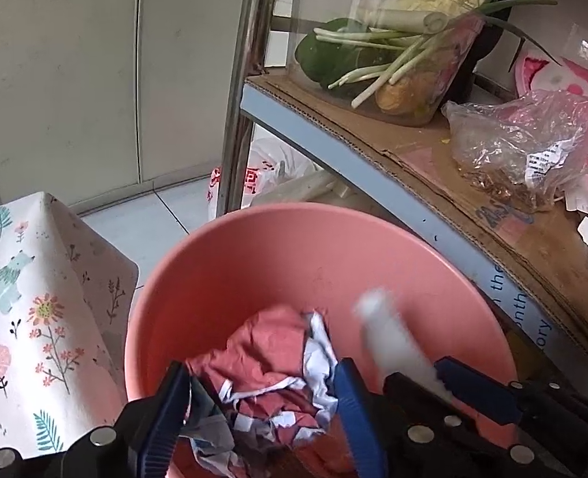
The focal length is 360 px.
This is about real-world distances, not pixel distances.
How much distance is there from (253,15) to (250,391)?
15.82 inches

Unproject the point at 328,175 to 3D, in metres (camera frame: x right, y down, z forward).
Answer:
(0.047, -0.087, 0.479)

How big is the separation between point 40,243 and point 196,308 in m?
0.108

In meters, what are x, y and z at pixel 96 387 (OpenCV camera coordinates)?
(-0.088, 0.065, 0.131)

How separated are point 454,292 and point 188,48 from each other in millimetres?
828

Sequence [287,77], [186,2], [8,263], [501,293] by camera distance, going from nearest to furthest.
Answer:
1. [8,263]
2. [501,293]
3. [287,77]
4. [186,2]

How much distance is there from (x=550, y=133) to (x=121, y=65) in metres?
0.814

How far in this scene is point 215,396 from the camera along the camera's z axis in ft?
0.349

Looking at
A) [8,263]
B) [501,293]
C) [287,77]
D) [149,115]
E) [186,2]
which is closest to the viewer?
[8,263]

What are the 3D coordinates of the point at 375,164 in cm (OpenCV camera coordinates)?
(7.0, -6.5, 29.7)

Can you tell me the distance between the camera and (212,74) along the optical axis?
2.838 feet

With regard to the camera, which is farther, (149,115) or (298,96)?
(149,115)

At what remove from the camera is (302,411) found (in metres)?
0.110

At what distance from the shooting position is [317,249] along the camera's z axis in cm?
27.0

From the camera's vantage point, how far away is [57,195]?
2.495 feet

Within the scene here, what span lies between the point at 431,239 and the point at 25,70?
79.6cm

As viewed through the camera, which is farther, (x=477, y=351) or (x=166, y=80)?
(x=166, y=80)

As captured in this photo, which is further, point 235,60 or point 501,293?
point 235,60

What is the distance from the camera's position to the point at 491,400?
0.473ft

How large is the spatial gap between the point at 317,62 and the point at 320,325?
298 mm

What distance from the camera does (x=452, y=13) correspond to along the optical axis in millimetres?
271

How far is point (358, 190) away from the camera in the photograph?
0.334m

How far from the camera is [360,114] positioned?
346 mm
